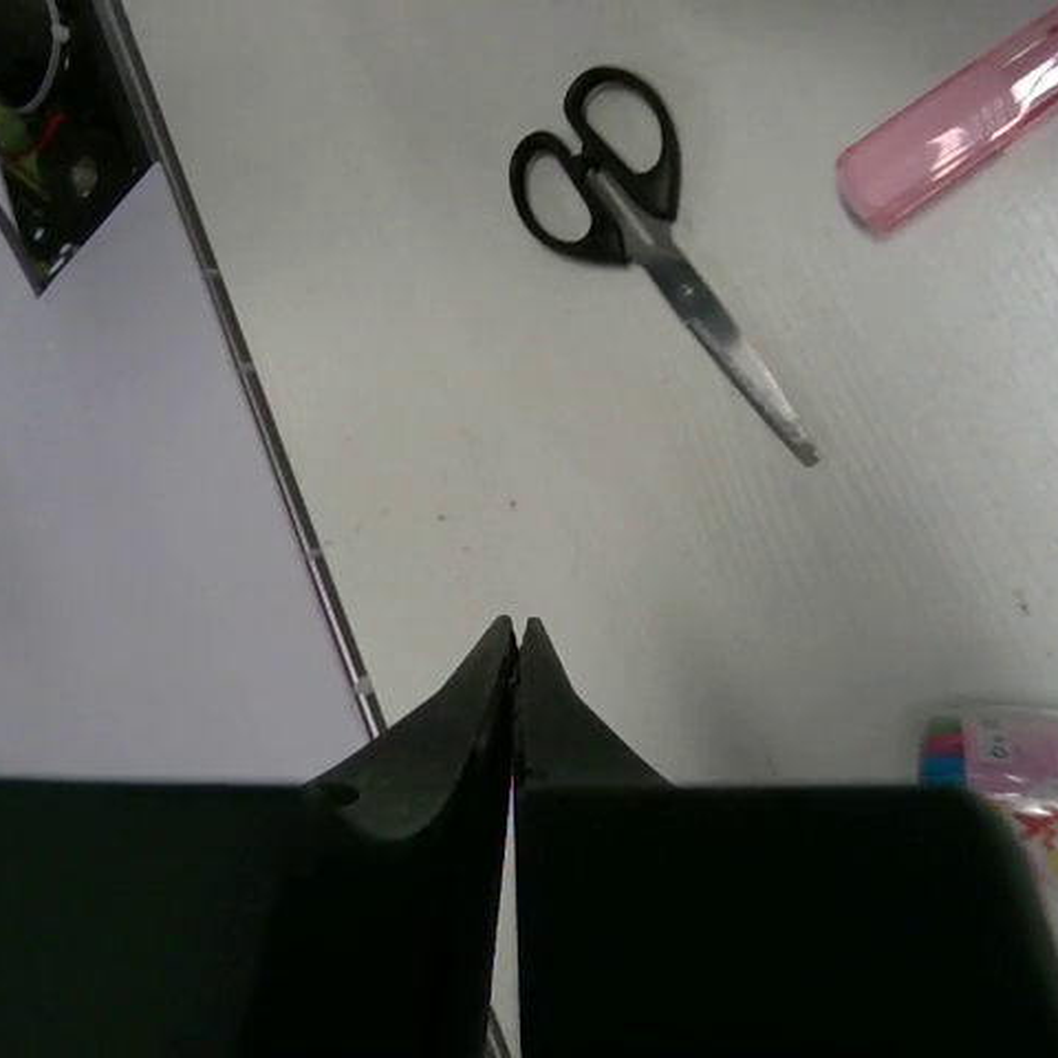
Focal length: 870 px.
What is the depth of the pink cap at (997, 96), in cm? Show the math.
True size ≈ 2.4 cm
Edges: (974, 64), (1024, 134)
Size in pixels = sqrt((1024 - 974)^2 + (134 - 64)^2) = 86 px
Depth = focal length * true size / size in pixels = 870 * 2.4 / 86 = 24.3 cm
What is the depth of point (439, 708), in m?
0.103
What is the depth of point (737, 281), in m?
0.287
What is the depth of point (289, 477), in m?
0.397
